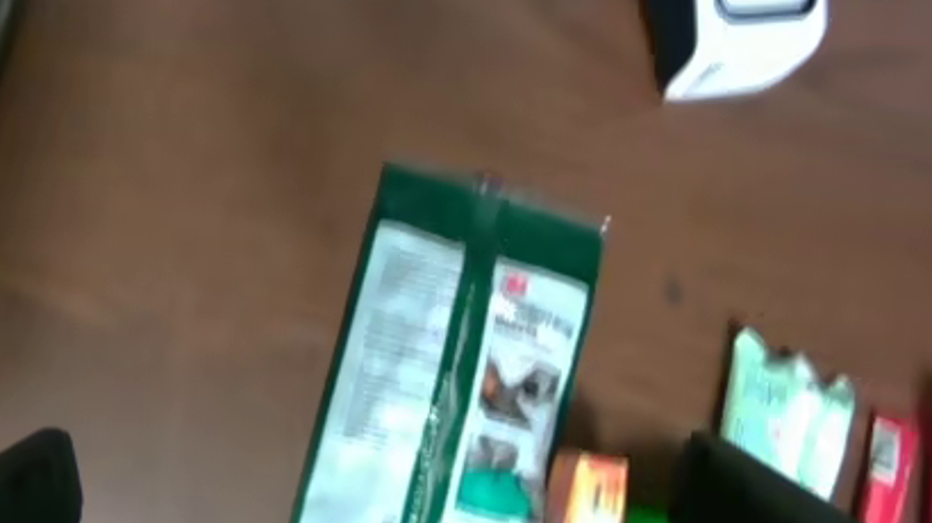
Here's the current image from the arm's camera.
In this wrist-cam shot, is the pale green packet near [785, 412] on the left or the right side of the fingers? right
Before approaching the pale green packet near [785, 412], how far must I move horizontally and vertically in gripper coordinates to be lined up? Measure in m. right by 0.236 metres / down by 0.214 metres
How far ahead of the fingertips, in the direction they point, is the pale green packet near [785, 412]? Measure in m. 0.253 metres
